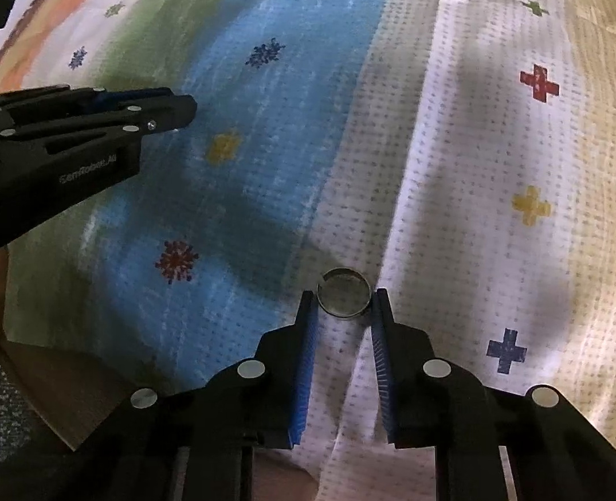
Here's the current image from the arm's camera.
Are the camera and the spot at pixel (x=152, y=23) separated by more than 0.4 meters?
No

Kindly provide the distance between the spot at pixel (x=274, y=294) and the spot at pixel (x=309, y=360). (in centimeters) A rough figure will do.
About 4 centimeters

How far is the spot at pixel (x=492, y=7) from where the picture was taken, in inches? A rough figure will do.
About 5 inches

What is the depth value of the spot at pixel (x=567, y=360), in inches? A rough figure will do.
About 4 inches

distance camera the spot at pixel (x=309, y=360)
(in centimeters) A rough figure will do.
About 10 centimeters

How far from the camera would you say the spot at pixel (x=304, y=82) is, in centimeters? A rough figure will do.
About 15 centimeters

